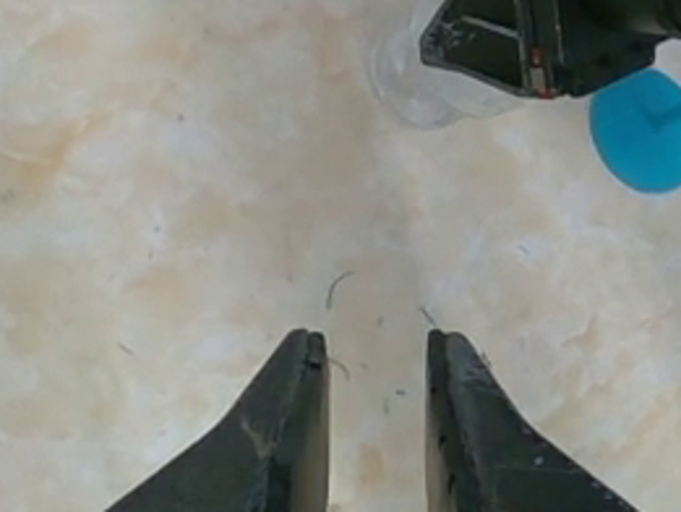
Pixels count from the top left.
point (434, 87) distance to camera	53 cm
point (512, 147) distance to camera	60 cm
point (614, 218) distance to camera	61 cm
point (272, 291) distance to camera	53 cm
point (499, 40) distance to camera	45 cm
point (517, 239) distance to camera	58 cm
